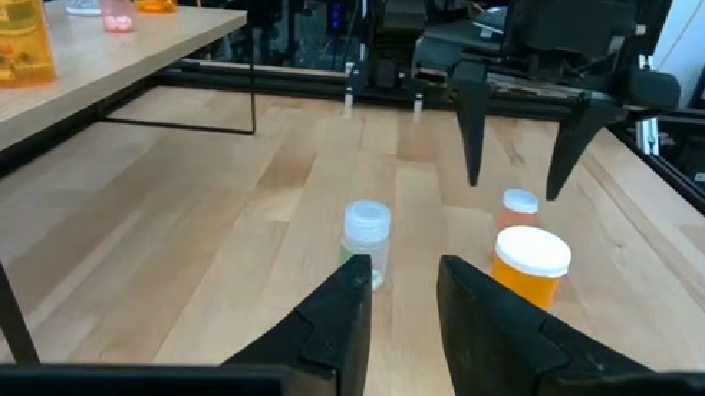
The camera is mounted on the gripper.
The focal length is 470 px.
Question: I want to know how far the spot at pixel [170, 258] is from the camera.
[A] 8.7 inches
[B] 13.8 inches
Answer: B

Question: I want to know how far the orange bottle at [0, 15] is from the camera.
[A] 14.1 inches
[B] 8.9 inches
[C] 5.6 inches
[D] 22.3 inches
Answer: B

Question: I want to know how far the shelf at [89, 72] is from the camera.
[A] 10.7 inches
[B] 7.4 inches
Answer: A

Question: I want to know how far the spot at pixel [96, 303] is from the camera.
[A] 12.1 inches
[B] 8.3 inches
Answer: A

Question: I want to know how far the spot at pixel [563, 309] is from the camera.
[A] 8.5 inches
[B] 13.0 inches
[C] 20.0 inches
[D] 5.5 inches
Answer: B

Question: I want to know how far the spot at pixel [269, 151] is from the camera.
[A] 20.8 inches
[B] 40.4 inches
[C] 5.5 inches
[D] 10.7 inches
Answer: A

